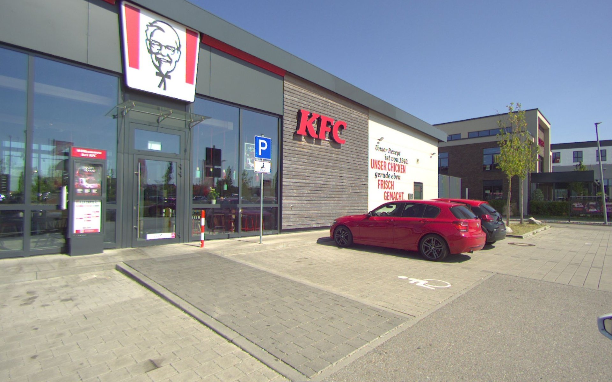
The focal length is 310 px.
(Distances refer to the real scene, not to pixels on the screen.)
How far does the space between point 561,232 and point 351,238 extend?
35.4ft

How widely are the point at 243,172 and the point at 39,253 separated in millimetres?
41384

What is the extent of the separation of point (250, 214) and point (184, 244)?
5.07 metres

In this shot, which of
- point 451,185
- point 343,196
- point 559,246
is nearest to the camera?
point 559,246

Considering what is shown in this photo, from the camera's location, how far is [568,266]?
6.90 metres

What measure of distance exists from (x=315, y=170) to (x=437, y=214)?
5777 millimetres

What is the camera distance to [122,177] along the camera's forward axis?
7.67 metres

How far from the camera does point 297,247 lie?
8.62m

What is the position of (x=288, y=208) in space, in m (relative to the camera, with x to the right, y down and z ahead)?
(-0.71, 0.54, 11.42)

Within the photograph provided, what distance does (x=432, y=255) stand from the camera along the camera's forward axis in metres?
7.49

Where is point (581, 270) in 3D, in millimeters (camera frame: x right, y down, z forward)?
(5775, 1569, 6624)

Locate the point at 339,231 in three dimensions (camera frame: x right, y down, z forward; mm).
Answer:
(928, 1089, 9348)

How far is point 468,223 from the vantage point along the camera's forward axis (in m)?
7.33

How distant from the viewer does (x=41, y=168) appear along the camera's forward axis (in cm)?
656

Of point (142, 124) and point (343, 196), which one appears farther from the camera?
point (343, 196)

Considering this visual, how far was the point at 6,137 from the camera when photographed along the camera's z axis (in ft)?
20.7

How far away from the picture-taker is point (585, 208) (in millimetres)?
20513

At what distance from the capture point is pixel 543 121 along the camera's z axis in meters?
33.8

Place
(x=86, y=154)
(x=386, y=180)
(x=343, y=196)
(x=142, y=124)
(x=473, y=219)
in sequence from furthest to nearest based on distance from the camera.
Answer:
(x=386, y=180)
(x=343, y=196)
(x=142, y=124)
(x=473, y=219)
(x=86, y=154)

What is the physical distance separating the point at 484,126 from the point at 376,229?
98.3ft

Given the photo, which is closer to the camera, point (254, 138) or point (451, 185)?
point (254, 138)

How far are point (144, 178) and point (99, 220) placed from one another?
2991cm
